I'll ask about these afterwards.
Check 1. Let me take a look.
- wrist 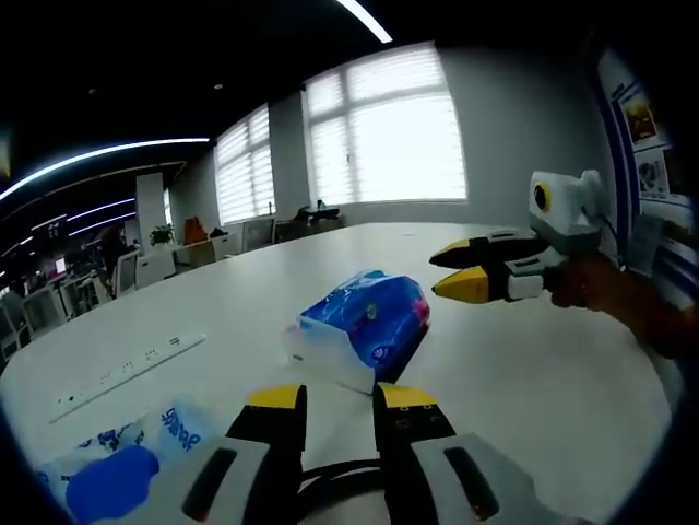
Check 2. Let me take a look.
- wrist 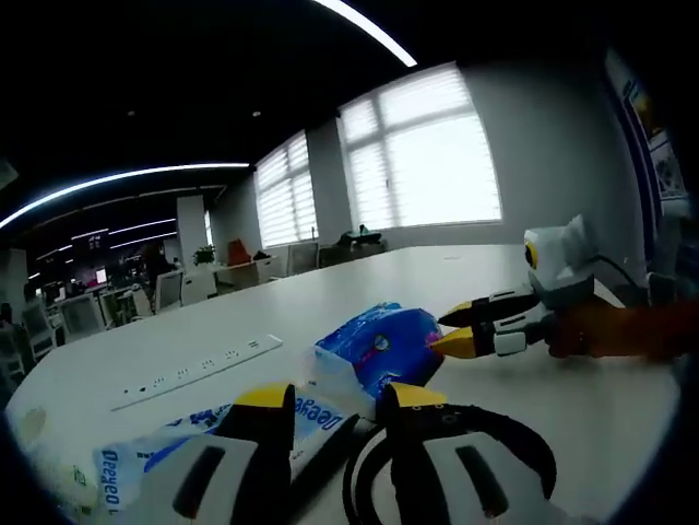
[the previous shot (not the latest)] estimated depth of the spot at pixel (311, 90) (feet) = 7.2
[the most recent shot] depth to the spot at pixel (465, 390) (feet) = 0.6
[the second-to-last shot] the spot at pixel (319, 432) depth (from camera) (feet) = 0.4
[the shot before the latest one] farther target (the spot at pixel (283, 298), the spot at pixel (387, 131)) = spot at pixel (387, 131)
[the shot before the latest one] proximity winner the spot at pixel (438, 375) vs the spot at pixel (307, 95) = spot at pixel (438, 375)
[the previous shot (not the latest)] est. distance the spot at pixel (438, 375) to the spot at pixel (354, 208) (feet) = 7.6
